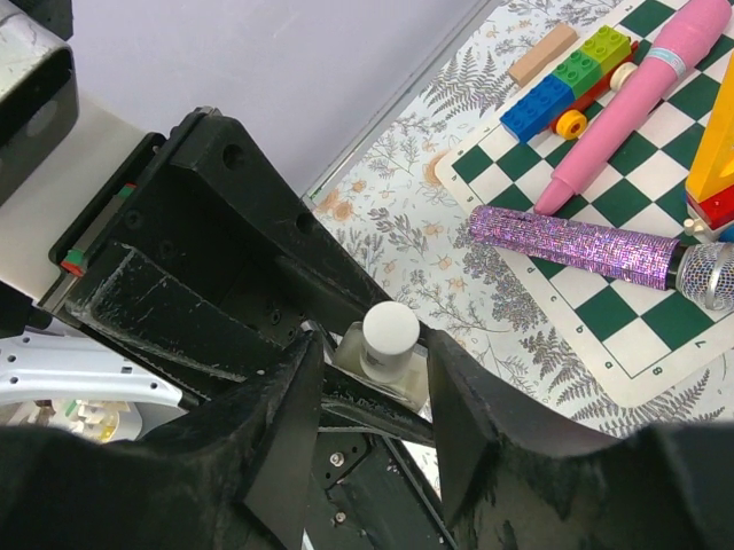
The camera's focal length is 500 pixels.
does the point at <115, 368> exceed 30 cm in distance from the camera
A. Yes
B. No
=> A
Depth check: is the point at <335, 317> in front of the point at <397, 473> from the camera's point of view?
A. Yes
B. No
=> A
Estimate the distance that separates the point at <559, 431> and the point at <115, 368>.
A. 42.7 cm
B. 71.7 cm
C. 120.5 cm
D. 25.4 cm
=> A
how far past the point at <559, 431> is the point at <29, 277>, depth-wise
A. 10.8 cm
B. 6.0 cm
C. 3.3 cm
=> B
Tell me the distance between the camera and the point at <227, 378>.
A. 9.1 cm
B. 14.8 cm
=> B
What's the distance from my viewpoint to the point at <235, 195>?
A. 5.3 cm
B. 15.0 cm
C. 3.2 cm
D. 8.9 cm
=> B
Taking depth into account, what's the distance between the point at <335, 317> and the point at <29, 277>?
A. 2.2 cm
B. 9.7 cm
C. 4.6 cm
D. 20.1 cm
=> B
